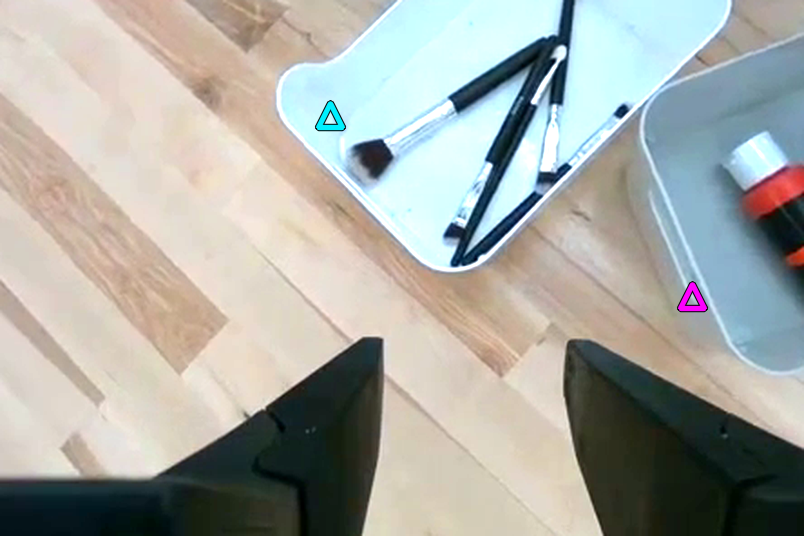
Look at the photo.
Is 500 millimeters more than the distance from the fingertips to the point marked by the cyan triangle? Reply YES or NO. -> YES
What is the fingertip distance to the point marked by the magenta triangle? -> 209 millimeters
